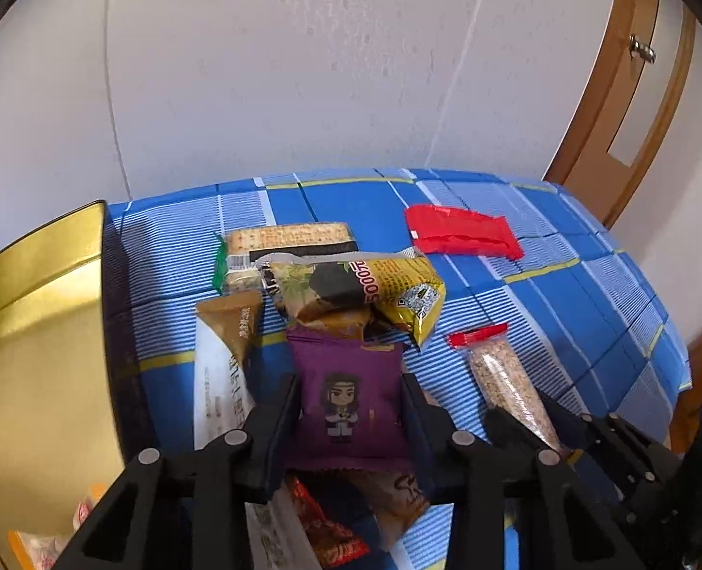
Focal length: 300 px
(1) How far is it from the flat red wrapper near (x=461, y=230) over to the point at (x=166, y=181) in inches? No need to be exact. Tell me briefly.
Solution: 12 in or so.
(2) Quick sanity check: the flat red wrapper near (x=461, y=230) more than 21 in out from the camera?
Solution: No
(3) delta depth the point at (x=544, y=271) vs the point at (x=338, y=554) in inches? No need to be exact. Tell me briefly.
Solution: 7 in, approximately.
(4) Could you figure out which of the tan cracker packet near (x=231, y=322) and the printed code near (x=420, y=298) is farther away? Tell me briefly.
Solution: the printed code
(5) I need to know which of the point at (x=355, y=435) and the point at (x=166, y=181) is farther from the camera. Answer in a sentence.
Solution: My answer is the point at (x=166, y=181).
(6) Taking depth into account, what's the distance between the printed code near (x=420, y=298) and the tan cracker packet near (x=231, y=322) in inches? No need to be exact. Tell me briefly.
Solution: About 4 in apart.
